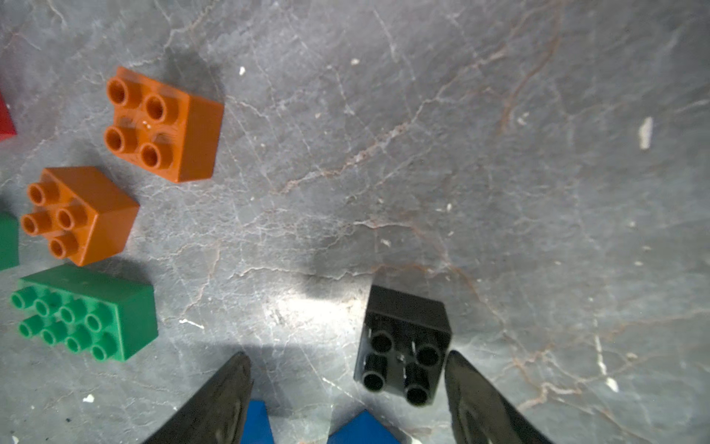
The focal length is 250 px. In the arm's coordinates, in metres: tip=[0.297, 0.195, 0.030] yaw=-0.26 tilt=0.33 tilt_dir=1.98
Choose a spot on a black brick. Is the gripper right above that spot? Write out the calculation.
Black brick: at (403, 346)
Spot straight below the gripper: (358, 327)
Offset right in the image ≈ 0.020 m
Offset up in the image ≈ 0.009 m (measured in the arm's xy plane; from this camera angle, the point appears below the landing spot)
Image right, in the arm's axes = (cos(yaw), sin(yaw)) = (cos(-0.26), sin(-0.26)) = (0.966, -0.257)
Image up, in the arm's axes = (-sin(yaw), cos(yaw)) = (0.257, 0.966)
Move = offset right × image right + offset up × image up = 0.020 × (0.966, -0.257) + 0.009 × (0.257, 0.966) = (0.022, 0.004) m
Goal = tip + move = (0.297, 0.195) + (0.022, 0.004) = (0.319, 0.199) m
Length of the move = √(0.022² + 0.004²) = 0.022 m
Lined up (within 0.02 m)? 0.022 ≥ 0.02, so no
